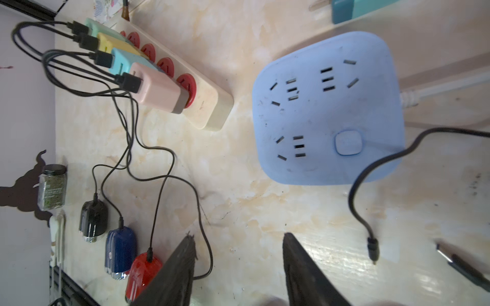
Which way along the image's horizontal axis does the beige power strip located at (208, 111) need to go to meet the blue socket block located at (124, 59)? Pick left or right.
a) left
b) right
a
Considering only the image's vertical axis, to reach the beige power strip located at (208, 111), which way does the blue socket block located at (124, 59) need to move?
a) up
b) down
b
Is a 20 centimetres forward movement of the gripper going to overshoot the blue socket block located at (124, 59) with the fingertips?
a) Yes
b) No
a
